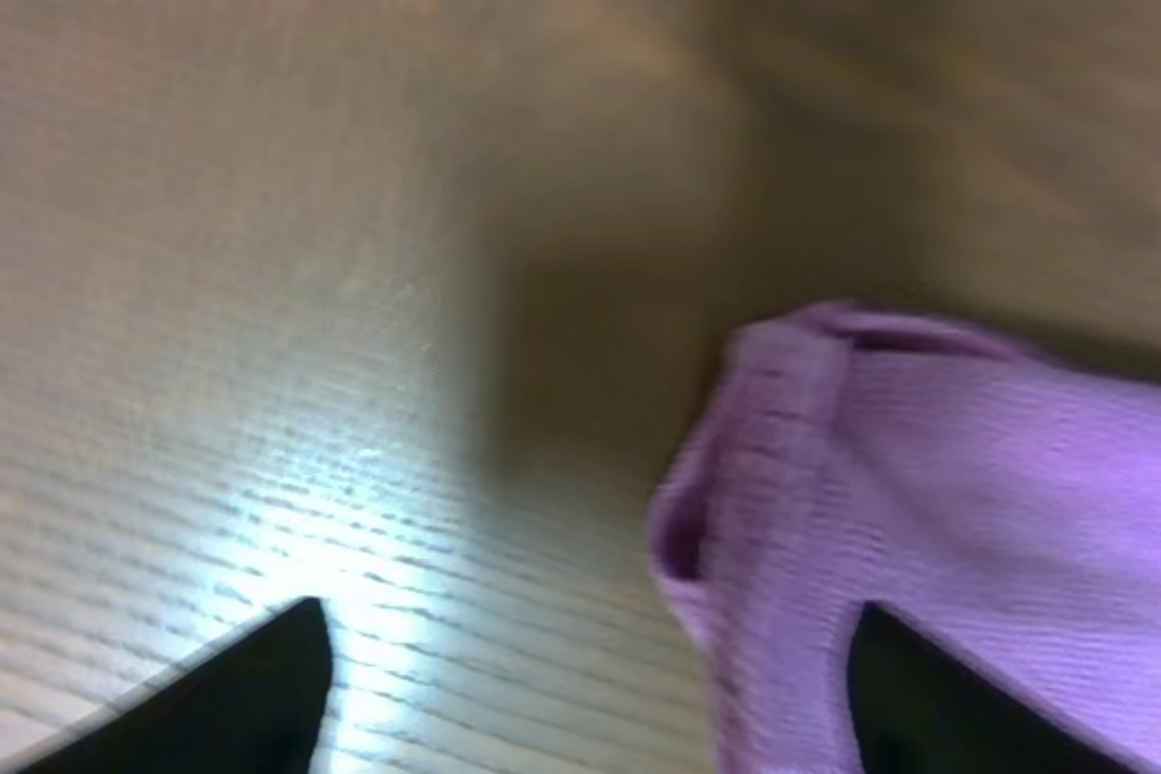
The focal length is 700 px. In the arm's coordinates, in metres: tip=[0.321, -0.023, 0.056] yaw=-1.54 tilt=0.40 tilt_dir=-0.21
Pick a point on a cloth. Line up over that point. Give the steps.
Cloth: at (977, 486)
Where the gripper would land: (551, 514)
Offset right in the image ≈ 0.100 m
Offset up in the image ≈ 0.006 m
Image right, in the arm's axes = (cos(yaw), sin(yaw)) = (cos(-1.54), sin(-1.54)) = (0.031, -1.000)
Image up, in the arm's axes = (-sin(yaw), cos(yaw)) = (1.000, 0.031)
Move = offset right × image right + offset up × image up = 0.100 × (0.031, -1.000) + 0.006 × (1.000, 0.031) = (0.009, -0.100) m
Goal = tip + move = (0.321, -0.023) + (0.009, -0.100) = (0.330, -0.123) m
Distance to move = √(0.009² + (-0.100)²) = 0.100 m
Already lined up (within 0.02 m)? 0.100 ≥ 0.02, so no
